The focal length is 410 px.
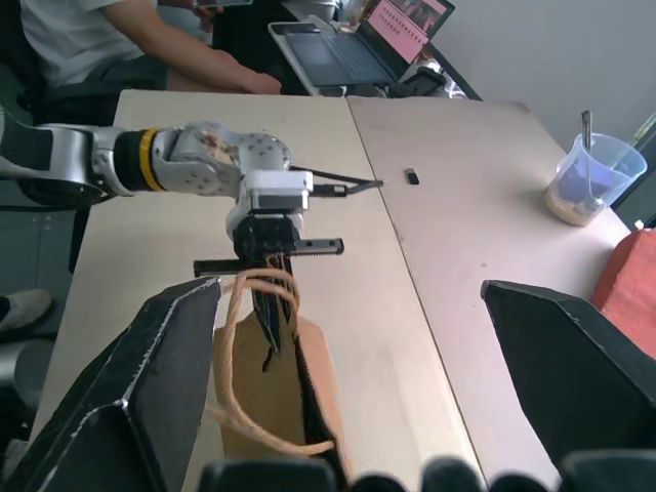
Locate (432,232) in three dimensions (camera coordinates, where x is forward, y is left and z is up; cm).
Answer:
(55.5, -14.9, 1.9)

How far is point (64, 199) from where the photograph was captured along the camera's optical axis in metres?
0.359

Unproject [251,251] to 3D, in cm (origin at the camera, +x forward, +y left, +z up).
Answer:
(29.1, 5.1, -0.4)

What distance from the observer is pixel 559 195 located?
23.72 inches

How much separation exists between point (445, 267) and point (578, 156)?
0.258 m

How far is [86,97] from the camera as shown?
89.5cm

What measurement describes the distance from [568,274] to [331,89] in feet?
2.231

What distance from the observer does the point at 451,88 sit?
3.720 feet

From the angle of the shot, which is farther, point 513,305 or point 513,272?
point 513,272

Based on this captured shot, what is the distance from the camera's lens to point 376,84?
104.0 centimetres

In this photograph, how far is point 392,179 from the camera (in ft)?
2.006

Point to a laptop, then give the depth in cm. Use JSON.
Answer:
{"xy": [354, 41], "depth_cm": 116.7}

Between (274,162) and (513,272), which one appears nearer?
(274,162)

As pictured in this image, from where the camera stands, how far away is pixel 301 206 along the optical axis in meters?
0.302

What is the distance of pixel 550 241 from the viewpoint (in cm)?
58.5

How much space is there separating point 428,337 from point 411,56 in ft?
2.754

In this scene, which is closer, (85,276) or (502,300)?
(502,300)

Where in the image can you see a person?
(122,41)
